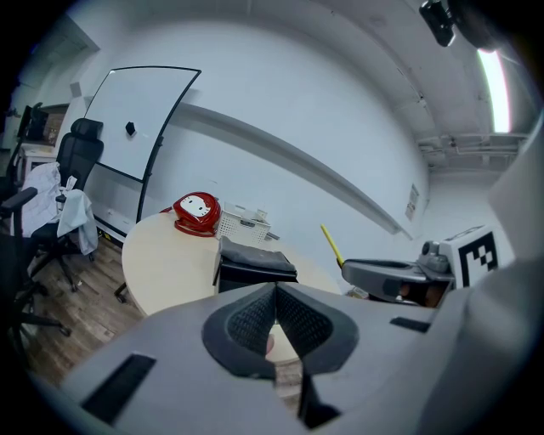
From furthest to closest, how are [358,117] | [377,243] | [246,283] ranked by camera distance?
[377,243] > [358,117] > [246,283]

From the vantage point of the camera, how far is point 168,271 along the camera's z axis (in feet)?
0.843

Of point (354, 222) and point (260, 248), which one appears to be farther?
point (354, 222)

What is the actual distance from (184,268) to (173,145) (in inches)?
42.15

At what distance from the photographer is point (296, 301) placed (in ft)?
0.258

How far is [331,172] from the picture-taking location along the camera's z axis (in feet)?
3.503

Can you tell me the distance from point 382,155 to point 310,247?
54.03 inches

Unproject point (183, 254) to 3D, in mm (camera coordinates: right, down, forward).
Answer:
(-285, 118, 349)

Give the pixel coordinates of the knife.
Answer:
(331, 245)

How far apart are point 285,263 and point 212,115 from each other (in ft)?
3.772

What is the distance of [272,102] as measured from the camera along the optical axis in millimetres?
807

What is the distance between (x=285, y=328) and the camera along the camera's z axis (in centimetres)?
8.5

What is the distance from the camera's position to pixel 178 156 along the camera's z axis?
854 mm

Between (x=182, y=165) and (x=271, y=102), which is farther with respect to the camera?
(x=182, y=165)

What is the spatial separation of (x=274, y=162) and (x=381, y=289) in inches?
42.82

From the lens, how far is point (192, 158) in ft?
2.906

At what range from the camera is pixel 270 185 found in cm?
107.1

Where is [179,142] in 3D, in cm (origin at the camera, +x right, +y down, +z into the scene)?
(-76.8, -61.9, 82.9)
